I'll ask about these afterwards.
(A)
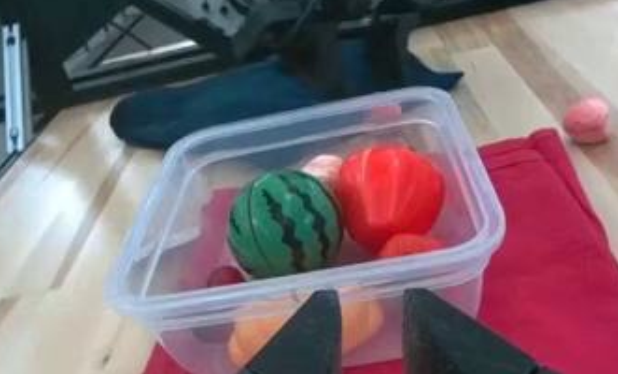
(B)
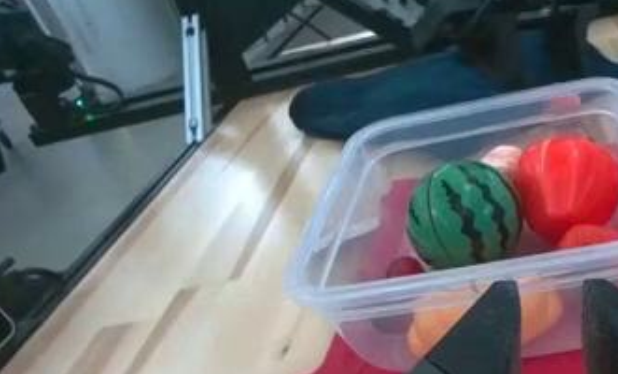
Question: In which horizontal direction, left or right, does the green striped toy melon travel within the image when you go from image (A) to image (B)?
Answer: Right.

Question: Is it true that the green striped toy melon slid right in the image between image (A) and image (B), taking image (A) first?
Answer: Yes.

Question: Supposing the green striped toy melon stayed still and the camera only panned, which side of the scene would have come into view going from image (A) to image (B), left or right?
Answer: Left.

